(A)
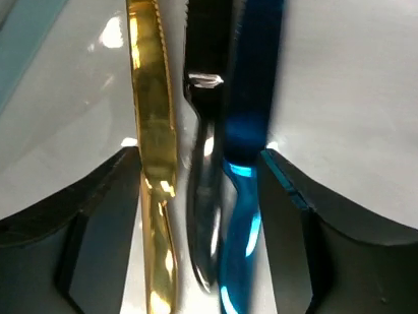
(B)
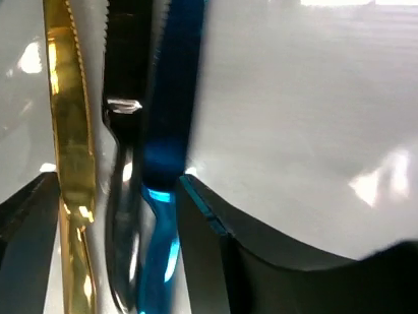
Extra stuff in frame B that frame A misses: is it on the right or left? right
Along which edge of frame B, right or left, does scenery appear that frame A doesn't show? right
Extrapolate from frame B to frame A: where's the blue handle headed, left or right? right
